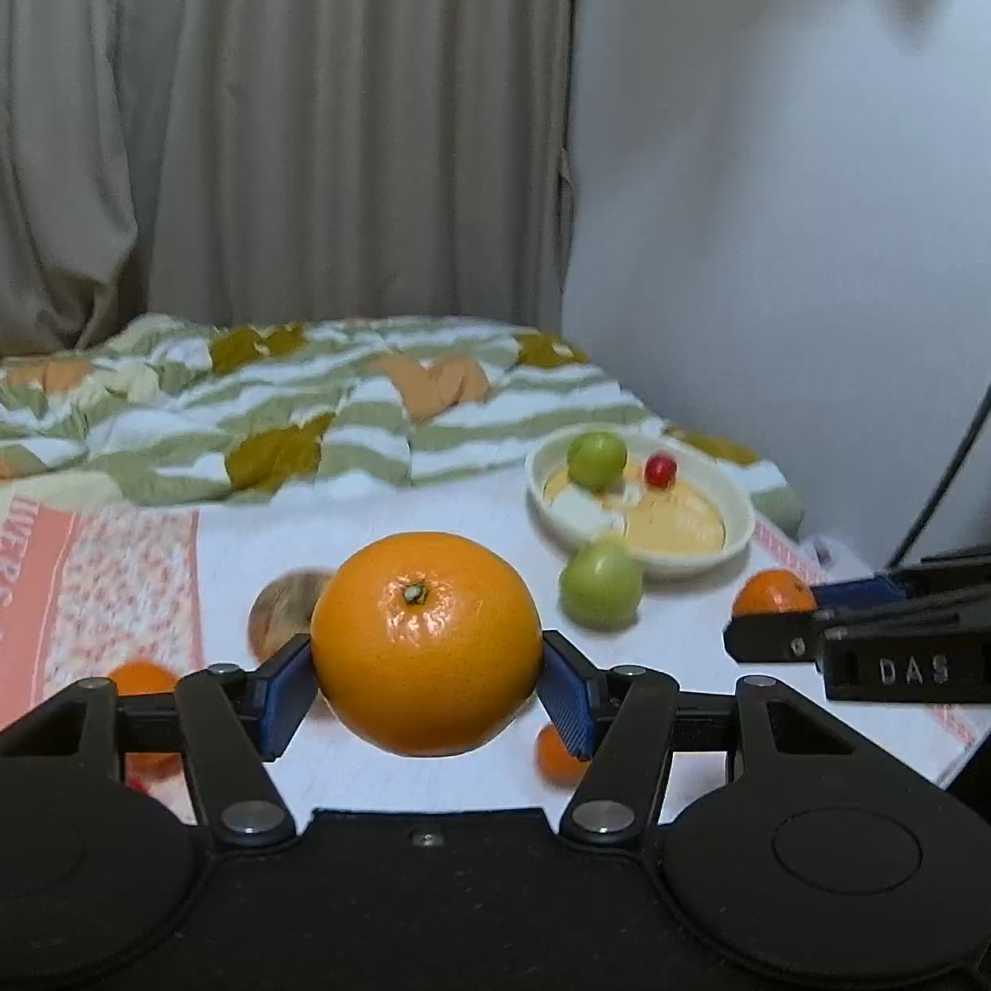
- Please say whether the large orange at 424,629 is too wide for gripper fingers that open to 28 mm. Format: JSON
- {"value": true}
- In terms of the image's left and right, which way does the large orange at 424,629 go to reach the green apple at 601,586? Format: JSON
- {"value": "right"}
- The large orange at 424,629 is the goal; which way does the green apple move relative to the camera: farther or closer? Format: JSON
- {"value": "closer"}
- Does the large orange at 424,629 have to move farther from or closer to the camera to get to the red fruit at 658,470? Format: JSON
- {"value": "farther"}
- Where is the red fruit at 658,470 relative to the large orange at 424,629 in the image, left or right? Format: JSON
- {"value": "right"}
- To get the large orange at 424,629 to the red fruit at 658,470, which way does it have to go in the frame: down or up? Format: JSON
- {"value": "up"}
